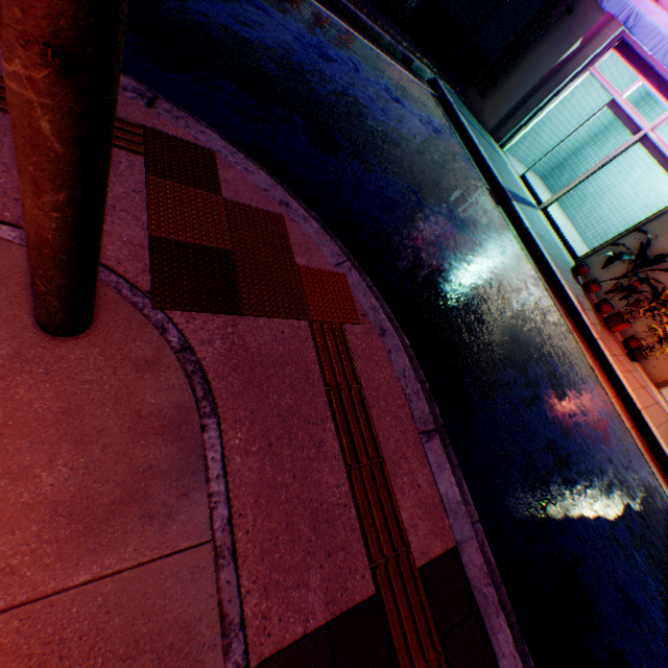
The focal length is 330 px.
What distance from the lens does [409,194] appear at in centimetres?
504

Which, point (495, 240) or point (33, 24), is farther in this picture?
point (495, 240)

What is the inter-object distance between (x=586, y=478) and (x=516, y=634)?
2443mm

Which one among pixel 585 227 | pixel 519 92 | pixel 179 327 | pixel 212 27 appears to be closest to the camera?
pixel 179 327

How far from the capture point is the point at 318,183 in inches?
147

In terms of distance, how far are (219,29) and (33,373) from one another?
4729 millimetres

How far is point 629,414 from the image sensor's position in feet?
19.3

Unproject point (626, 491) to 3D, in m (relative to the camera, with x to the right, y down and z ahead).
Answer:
(3.96, 2.12, 4.52)

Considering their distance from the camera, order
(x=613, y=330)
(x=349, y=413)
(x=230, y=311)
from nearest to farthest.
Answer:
(x=230, y=311), (x=349, y=413), (x=613, y=330)

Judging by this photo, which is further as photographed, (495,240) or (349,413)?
(495,240)

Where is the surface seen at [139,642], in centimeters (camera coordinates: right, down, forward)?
(-69, 110, 119)

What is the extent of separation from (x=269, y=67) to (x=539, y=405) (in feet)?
18.3

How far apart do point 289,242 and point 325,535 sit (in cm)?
201

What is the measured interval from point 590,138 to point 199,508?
1462 cm

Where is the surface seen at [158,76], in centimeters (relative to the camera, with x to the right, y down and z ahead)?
(-159, -232, 302)

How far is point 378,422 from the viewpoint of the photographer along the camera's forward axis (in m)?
2.30

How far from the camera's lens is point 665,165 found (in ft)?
23.7

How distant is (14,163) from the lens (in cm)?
172

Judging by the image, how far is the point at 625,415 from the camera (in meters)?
5.86

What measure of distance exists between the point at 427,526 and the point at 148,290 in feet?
7.18

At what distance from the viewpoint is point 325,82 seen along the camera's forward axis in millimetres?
5207

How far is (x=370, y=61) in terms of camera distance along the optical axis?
286 inches

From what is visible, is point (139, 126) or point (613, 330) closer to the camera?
point (139, 126)
